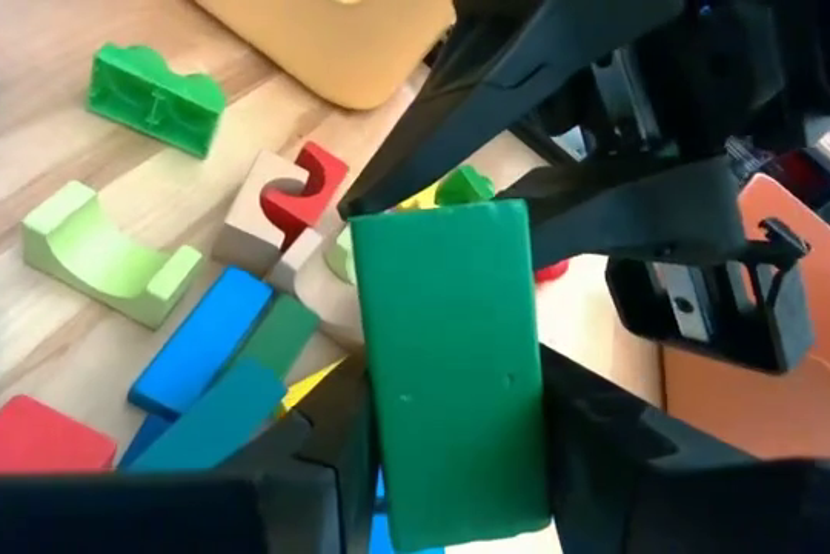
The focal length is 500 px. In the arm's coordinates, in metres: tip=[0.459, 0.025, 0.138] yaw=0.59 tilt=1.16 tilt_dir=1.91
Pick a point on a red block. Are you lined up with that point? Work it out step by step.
Red block: at (33, 440)
Going straight down, the gripper lands at: (257, 526)
Gap right in the picture: about -0.078 m
Gap up in the picture: about -0.005 m (measured in the arm's xy plane; from this camera angle, the point appears above the landing spot)
Picture right, in the arm's axes = (cos(yaw), sin(yaw)) = (cos(0.59), sin(0.59)) = (0.831, 0.556)
Picture up, in the arm's axes = (-sin(yaw), cos(yaw)) = (-0.556, 0.831)
Move = gap right * picture right + gap up * picture up = -0.078 * (0.831, 0.556) + (-0.005) * (-0.556, 0.831) = (-0.062, -0.048) m
Goal = tip + move = (0.459, 0.025) + (-0.062, -0.048) = (0.397, -0.023) m
Distance to move = sqrt((-0.062)^2 + (-0.048)^2) = 0.078 m
Lined up (within 0.02 m)? 0.078 >= 0.02, so no
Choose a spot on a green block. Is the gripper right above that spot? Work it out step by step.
Green block: at (443, 259)
Going straight down, the gripper lands at: (257, 526)
Gap right in the picture: about -0.020 m (measured in the arm's xy plane; from this camera angle, the point appears right of the landing spot)
Gap up in the picture: about -0.001 m
Picture right, in the arm's axes = (cos(yaw), sin(yaw)) = (cos(0.59), sin(0.59)) = (0.831, 0.556)
Picture up, in the arm's axes = (-sin(yaw), cos(yaw)) = (-0.556, 0.831)
Move = gap right * picture right + gap up * picture up = -0.020 * (0.831, 0.556) + (-0.001) * (-0.556, 0.831) = (-0.016, -0.012) m
Goal = tip + move = (0.459, 0.025) + (-0.016, -0.012) = (0.443, 0.013) m
Distance to move = sqrt((-0.016)^2 + (-0.012)^2) = 0.02000 m
Lined up (within 0.02 m)? 0.02000 >= 0.02, so no
